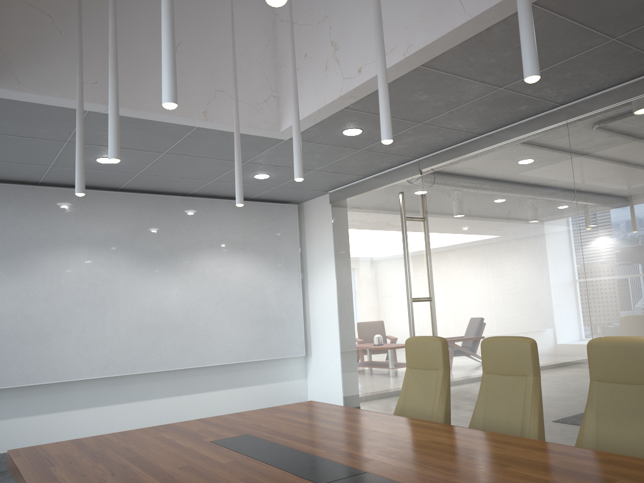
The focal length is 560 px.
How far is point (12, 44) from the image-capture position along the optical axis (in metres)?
4.38

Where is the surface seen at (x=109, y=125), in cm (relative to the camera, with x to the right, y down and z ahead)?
(-130, -71, 341)

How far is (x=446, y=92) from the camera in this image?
4925 mm

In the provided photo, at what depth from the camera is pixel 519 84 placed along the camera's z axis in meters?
4.83

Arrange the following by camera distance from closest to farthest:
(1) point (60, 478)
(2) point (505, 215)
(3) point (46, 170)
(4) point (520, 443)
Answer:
(1) point (60, 478) < (4) point (520, 443) < (2) point (505, 215) < (3) point (46, 170)

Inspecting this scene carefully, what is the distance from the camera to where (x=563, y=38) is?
13.2ft

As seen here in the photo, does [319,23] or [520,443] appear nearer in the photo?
[520,443]

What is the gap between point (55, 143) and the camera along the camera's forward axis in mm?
5678

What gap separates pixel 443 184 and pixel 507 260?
130 centimetres

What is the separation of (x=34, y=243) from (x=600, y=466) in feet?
21.9

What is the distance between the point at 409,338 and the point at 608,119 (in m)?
2.73

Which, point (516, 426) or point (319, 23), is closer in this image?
point (516, 426)

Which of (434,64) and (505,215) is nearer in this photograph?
(434,64)

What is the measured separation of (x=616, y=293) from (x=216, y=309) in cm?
532

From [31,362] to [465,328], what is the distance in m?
5.21

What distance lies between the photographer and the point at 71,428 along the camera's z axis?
7.11m

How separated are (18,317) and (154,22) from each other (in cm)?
401

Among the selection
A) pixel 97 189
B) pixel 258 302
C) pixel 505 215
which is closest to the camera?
pixel 505 215

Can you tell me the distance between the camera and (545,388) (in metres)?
5.54

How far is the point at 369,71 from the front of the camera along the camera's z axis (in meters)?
4.51

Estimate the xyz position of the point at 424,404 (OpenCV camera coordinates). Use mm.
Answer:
(802, 1268, 4351)

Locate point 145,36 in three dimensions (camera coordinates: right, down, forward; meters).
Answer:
(-1.58, -1.84, 5.01)

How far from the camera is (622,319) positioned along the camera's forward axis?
16.2 feet
